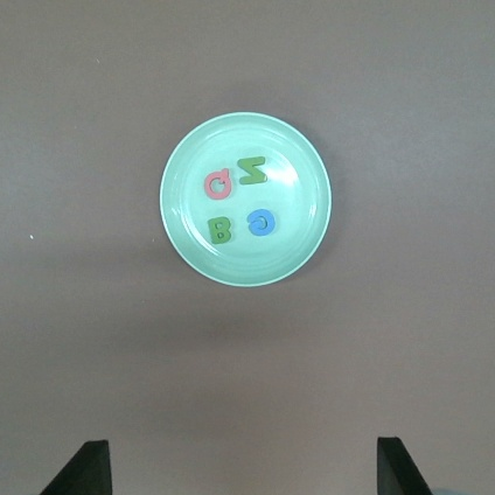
camera range to the mint green plate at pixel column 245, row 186 (cm)	53.7
